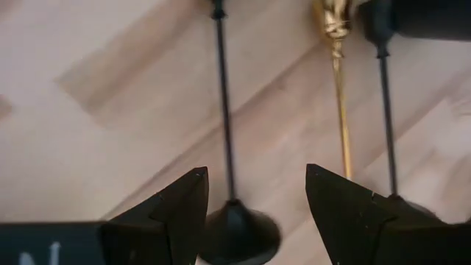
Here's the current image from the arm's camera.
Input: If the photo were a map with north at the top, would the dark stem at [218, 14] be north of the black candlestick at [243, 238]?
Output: Yes
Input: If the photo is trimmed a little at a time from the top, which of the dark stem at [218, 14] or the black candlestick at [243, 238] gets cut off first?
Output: The dark stem
